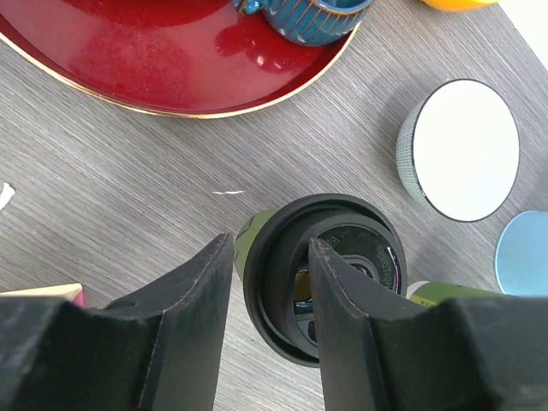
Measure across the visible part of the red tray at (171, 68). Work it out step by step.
Actual size ~ 20.3 cm
Edge pixels: (26, 59), (337, 59)
Apparent size = 337 - 26 = 311 px
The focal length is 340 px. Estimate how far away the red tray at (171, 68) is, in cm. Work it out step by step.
Depth = focal length * actual size / apparent size = 340 * 20.3 / 311 = 22.2 cm
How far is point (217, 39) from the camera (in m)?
0.250
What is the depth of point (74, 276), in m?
0.228
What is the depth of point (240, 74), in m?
0.256
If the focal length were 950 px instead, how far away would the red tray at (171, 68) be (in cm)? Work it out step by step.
Depth = focal length * actual size / apparent size = 950 * 20.3 / 311 = 62.0 cm
